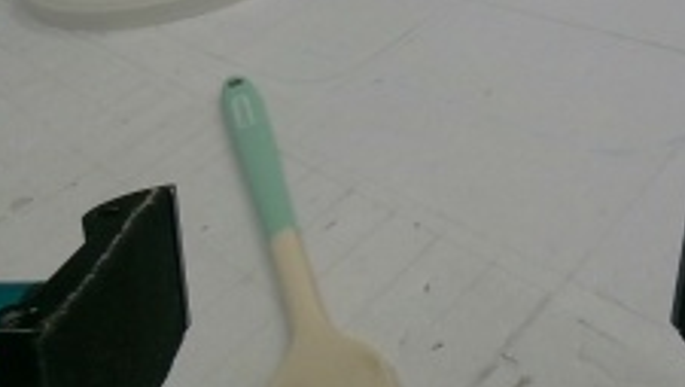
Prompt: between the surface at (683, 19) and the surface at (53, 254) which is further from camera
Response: surface at (683, 19)

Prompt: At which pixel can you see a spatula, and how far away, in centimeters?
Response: (302, 321), 18 centimeters

